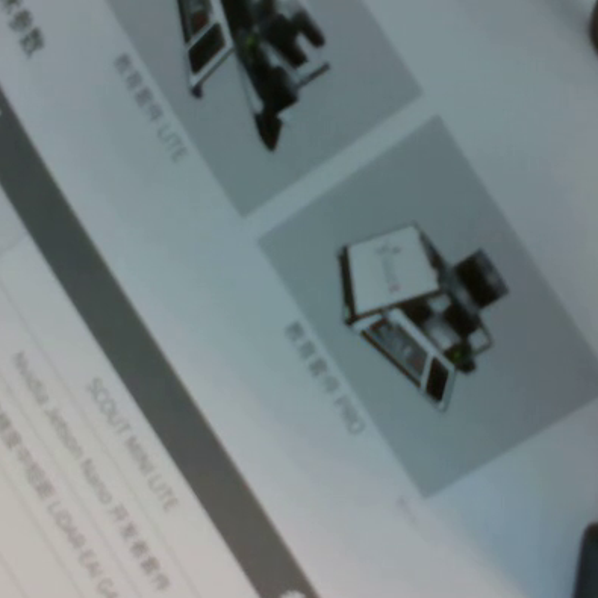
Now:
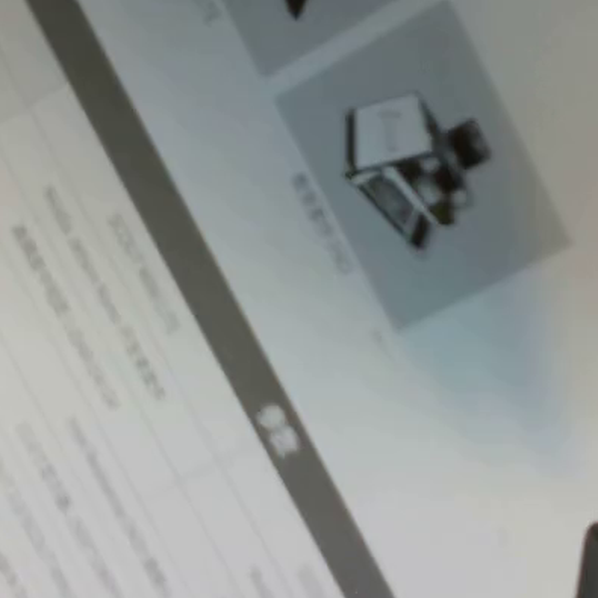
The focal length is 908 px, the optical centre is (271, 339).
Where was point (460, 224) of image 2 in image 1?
[482, 370]
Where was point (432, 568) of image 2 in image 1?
out of view
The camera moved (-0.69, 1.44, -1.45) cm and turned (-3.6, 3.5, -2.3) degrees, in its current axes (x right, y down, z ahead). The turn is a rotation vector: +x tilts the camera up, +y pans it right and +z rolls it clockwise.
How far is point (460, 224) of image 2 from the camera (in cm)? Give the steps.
In image 1: (482, 370)
Lens distortion: small
Corrected for the turn = (482, 370) rotated by (3.6, -3.5, 2.3) degrees = (424, 320)
Parallax in y = 320 − 224 = 96 px
Pixels from centre = 320 − 339 = -19 px
Depth = (focal length × move down − pixels from centre × move ahead) / parallax = (908 × 1.44 − (-19) × (-1.45)) / 96 = (1307.52 − 27.55) / 96 = 1279.97 / 96 = 13.3 cm
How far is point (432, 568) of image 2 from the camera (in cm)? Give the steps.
In image 1: out of view, so can't triangulate
Estimated depth ≈ 14.0 cm
